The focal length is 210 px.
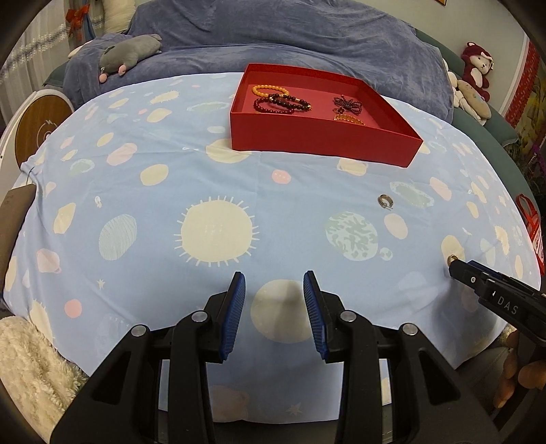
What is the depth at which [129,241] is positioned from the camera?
0.150 metres

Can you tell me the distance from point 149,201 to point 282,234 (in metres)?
0.129

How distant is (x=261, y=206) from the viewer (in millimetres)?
184

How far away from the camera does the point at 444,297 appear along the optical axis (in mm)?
142

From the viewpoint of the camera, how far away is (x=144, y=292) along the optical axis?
0.424ft

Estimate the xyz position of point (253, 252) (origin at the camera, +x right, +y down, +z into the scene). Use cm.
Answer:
(-1.5, 2.3, 15.8)

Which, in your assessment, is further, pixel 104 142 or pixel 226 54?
pixel 226 54

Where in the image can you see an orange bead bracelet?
(270,89)

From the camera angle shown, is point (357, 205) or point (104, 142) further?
point (104, 142)

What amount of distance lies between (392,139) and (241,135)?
178 millimetres

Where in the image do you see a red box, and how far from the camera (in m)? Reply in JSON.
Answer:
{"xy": [321, 137], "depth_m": 0.213}

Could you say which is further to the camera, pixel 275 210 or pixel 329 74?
pixel 329 74

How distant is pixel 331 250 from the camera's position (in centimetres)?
16.5

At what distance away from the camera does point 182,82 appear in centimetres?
36.8

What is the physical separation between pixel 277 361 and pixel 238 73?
0.547 meters

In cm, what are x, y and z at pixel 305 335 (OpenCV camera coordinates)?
(2.2, 7.6, 12.6)

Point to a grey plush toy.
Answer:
(129, 54)

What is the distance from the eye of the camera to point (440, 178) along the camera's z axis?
251 millimetres

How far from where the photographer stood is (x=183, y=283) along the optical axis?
0.138 metres

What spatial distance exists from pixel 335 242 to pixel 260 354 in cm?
10.6
